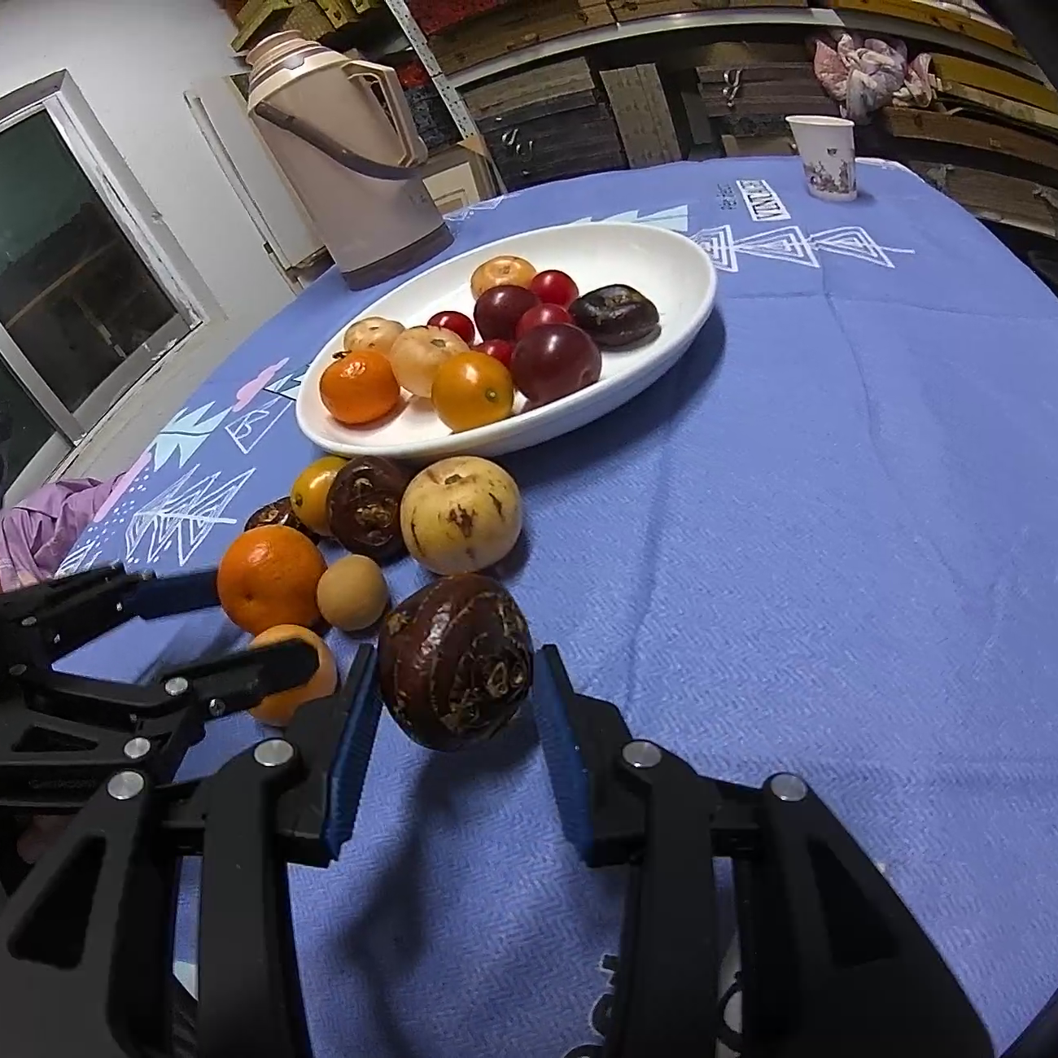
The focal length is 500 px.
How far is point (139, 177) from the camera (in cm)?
98.4
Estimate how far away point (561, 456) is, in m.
0.210
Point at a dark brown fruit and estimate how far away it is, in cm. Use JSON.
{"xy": [457, 660], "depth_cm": 10.7}
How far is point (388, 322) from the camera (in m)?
0.313
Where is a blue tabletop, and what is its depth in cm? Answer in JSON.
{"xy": [830, 530], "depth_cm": 13.0}
